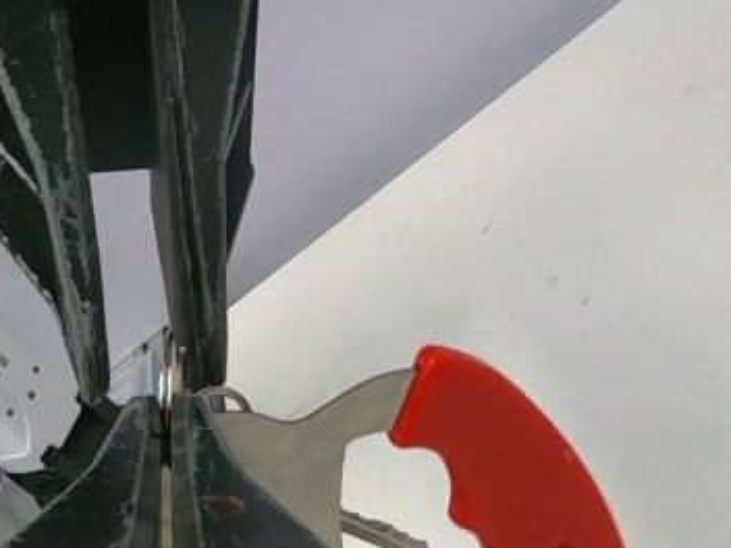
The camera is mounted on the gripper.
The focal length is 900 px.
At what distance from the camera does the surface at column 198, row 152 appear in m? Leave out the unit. 0.161
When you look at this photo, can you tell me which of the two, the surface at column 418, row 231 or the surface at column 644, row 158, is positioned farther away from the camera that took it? surface at column 418, row 231
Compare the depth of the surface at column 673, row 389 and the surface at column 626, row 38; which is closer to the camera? surface at column 673, row 389
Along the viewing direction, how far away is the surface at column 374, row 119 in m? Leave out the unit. 0.854
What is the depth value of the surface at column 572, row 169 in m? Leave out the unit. 0.693
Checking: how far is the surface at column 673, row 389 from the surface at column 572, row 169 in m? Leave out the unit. 0.232
